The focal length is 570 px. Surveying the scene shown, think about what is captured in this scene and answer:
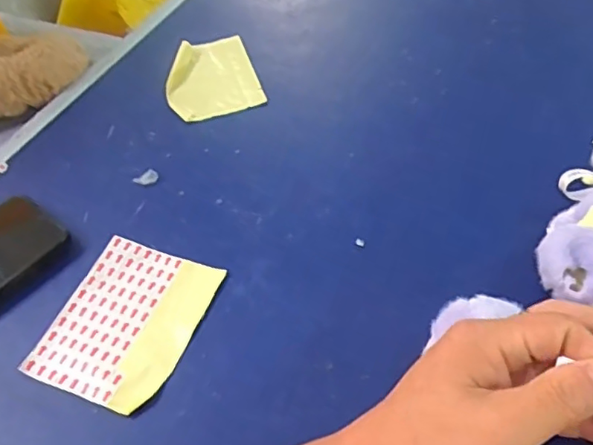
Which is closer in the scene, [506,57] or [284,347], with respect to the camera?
[284,347]

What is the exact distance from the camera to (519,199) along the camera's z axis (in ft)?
1.462

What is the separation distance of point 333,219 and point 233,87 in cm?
19.5

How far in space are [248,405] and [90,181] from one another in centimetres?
25.5

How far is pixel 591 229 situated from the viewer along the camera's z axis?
14.79 inches

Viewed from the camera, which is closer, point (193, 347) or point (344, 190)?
point (193, 347)

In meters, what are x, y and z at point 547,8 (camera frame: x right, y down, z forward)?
(0.268, -0.228, 0.607)

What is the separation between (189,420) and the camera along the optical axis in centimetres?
35.5

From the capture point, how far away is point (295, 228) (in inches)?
17.84

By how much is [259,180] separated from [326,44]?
205 mm

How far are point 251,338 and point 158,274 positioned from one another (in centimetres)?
9.5

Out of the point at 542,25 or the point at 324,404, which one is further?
the point at 542,25

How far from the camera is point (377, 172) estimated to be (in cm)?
47.9

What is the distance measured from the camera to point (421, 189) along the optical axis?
0.463 meters

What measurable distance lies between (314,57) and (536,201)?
0.906ft

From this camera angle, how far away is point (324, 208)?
46.2 cm

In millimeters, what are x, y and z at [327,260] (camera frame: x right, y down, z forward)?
(24, 28, 430)

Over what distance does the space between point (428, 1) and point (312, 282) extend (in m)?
0.381

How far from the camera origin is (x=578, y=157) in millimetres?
476

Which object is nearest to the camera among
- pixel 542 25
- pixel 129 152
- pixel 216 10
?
pixel 129 152

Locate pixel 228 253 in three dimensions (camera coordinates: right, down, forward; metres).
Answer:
(-0.052, 0.024, 0.439)

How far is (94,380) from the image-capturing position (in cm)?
38.1

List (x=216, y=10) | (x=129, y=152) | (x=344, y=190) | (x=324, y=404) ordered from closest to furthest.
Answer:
(x=324, y=404), (x=344, y=190), (x=129, y=152), (x=216, y=10)
